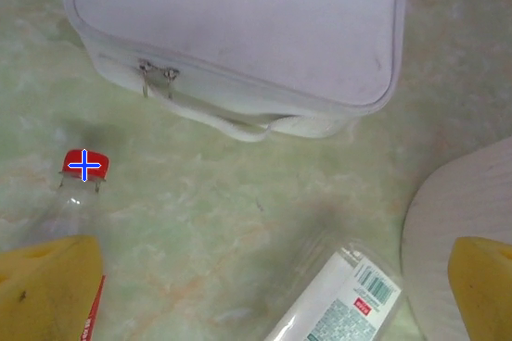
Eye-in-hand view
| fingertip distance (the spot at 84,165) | 211 mm |
